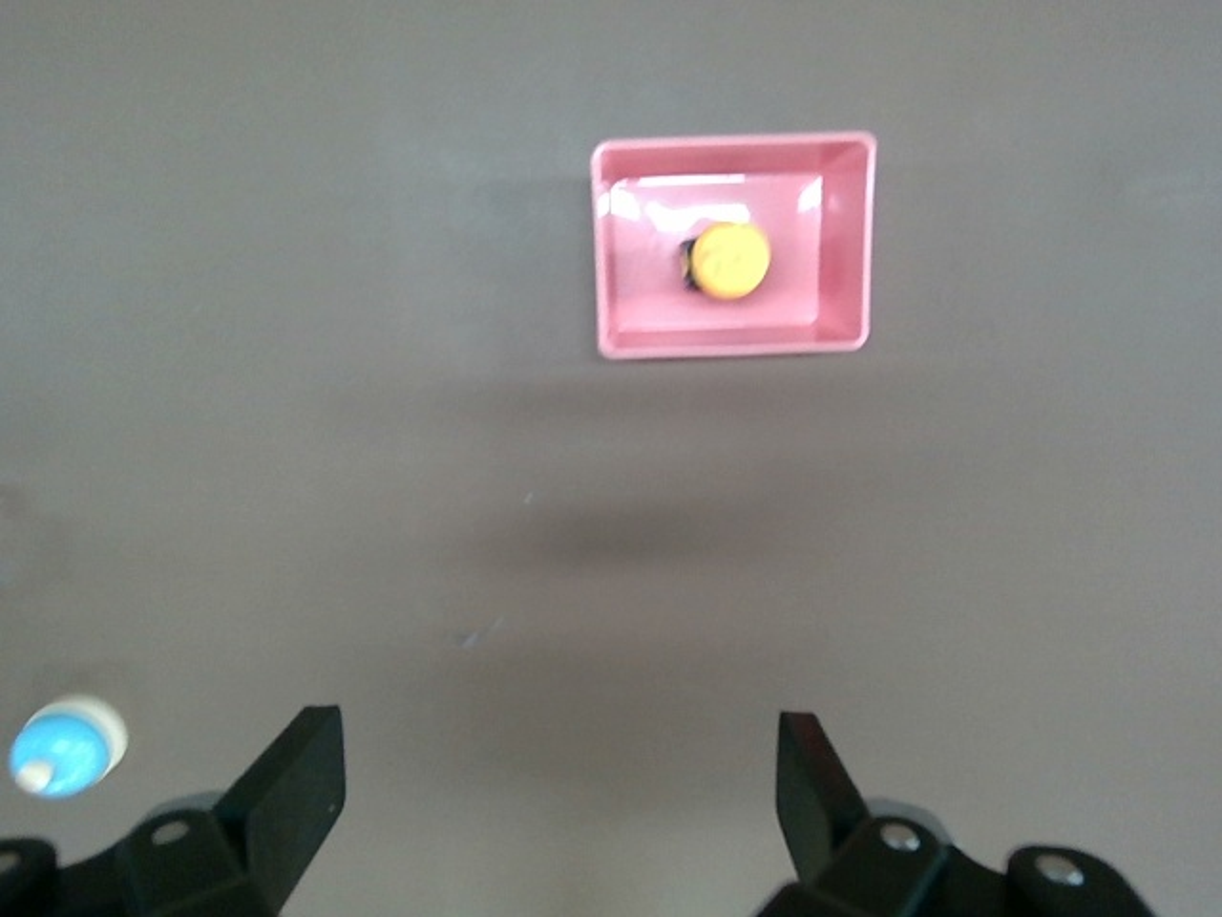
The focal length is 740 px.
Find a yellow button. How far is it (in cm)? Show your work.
Position in the image: (728, 258)
Endpoints: (688, 261), (768, 261)
Size in the image = 768 - 688 = 80 px
True size ≈ 4.1 cm
Depth = focal length × true size / size in the image = 740 × 4.1 / 80 = 37.9 cm
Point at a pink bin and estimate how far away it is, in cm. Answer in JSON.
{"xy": [804, 186], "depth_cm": 44.5}
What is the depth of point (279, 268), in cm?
45.4
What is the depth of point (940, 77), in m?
0.432
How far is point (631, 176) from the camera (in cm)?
43.7
